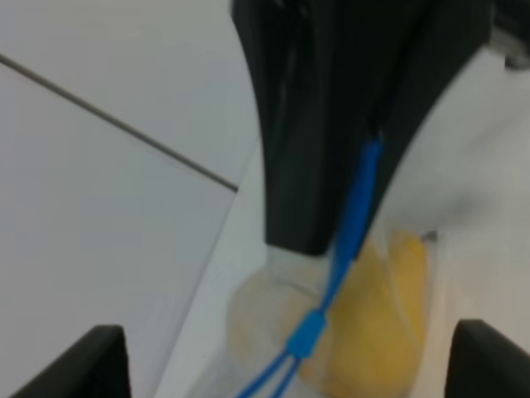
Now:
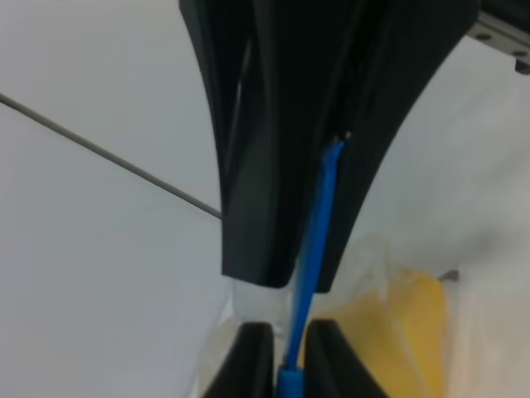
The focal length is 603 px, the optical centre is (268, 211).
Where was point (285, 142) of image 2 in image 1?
moved
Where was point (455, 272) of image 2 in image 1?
[434, 233]
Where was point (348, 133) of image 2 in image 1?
moved
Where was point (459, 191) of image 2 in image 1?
[441, 159]
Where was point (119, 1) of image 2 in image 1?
out of view
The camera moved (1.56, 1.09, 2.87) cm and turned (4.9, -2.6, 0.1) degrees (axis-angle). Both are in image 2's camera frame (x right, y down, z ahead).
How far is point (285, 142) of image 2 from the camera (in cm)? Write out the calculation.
In image 1: it moved, so can't triangulate
Depth ≈ 11.8 cm
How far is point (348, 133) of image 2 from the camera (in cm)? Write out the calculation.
In image 1: it moved, so can't triangulate
Depth ≈ 12.2 cm
